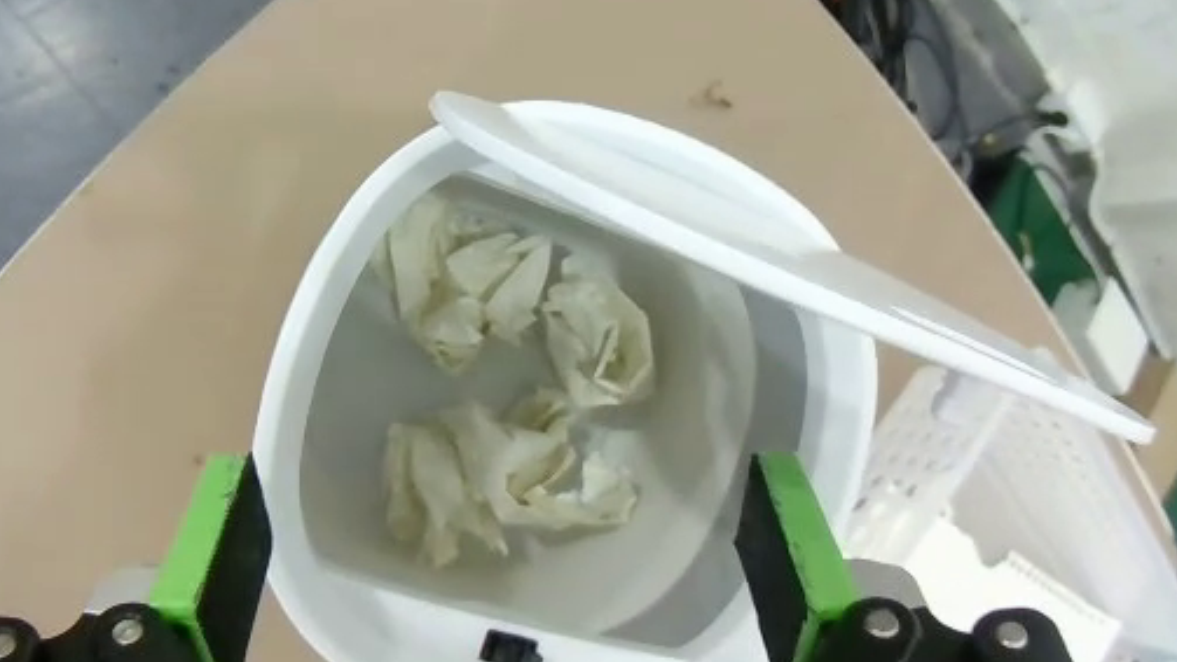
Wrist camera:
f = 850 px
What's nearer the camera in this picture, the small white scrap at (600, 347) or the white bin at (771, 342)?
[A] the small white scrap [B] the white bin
B
